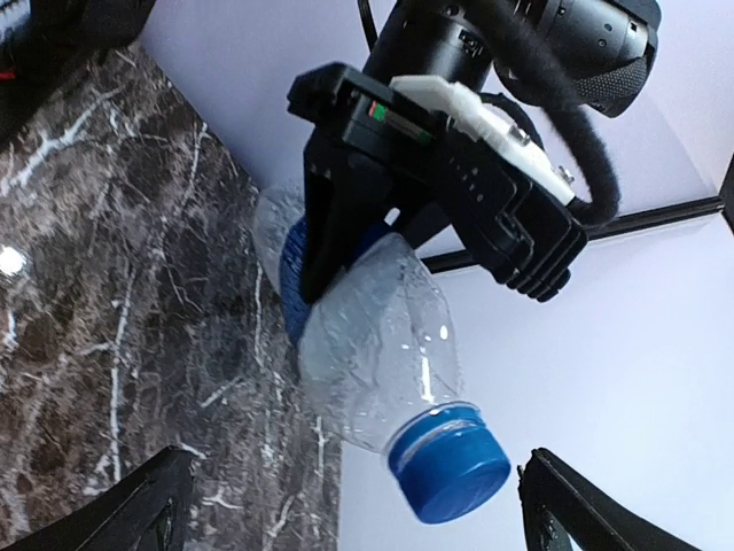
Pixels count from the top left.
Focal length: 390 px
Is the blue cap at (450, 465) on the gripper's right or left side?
Right
